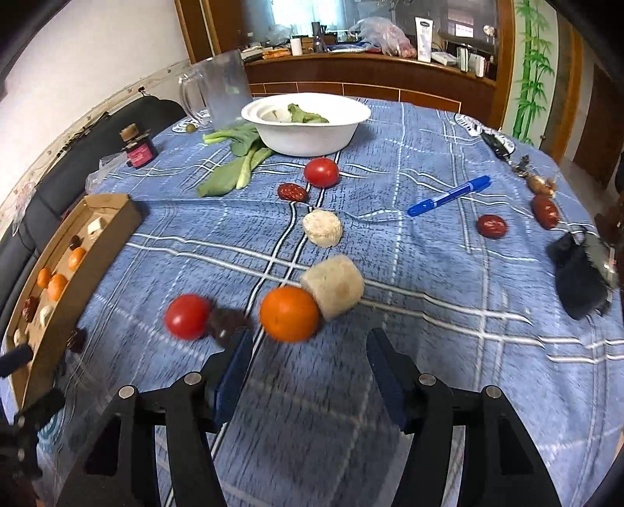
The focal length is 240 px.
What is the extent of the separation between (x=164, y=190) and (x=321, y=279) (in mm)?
263

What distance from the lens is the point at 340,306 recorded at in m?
0.130

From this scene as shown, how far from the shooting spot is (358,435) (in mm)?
103

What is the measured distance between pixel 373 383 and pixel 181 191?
0.898 feet

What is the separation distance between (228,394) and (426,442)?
6.6cm

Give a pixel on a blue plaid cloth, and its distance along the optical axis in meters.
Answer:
(429, 273), 0.154 meters

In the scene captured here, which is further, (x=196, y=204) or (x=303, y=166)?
(x=303, y=166)

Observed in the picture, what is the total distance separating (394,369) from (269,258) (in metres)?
0.123

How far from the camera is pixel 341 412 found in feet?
0.368

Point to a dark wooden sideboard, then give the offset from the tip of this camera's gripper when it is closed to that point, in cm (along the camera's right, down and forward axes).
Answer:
[371,78], offset (20.2, -65.5, 44.7)

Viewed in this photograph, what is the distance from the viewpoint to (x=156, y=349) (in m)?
0.142

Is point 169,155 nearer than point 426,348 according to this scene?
No

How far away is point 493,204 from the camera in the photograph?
185 mm

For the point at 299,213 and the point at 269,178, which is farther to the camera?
the point at 269,178

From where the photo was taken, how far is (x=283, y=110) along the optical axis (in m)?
0.274

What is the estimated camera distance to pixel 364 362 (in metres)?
0.127

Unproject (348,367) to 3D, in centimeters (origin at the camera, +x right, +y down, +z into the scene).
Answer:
(2.3, 5.6, 12.6)

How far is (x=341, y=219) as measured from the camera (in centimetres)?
18.7

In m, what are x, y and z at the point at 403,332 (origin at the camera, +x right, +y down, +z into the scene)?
(0.058, 0.039, 0.133)
